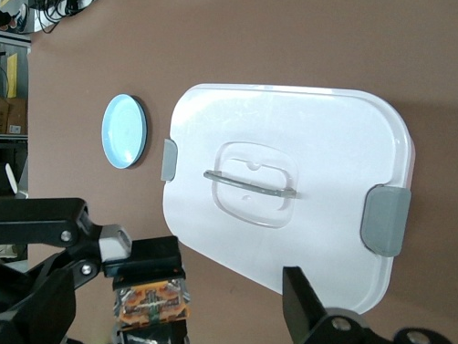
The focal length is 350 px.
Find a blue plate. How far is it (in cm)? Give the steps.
Location: (123, 134)
Edges: (124, 94), (124, 168)
Span in pixels = 168 - 94 = 74 px
Physical span ≈ 18.4 cm
Distance = focal length × physical span / span in pixels = 350 × 18.4 / 74 = 87.0 cm
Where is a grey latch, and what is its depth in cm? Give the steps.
Location: (387, 205)
Edges: (378, 253), (390, 186)
Span in pixels = √((390 - 378)² + (253 - 186)²) = 68 px
Physical span ≈ 6.4 cm
Distance = focal length × physical span / span in pixels = 350 × 6.4 / 68 = 32.9 cm
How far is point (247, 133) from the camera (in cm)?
44.2
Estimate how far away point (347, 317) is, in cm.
10.6
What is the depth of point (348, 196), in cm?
35.3
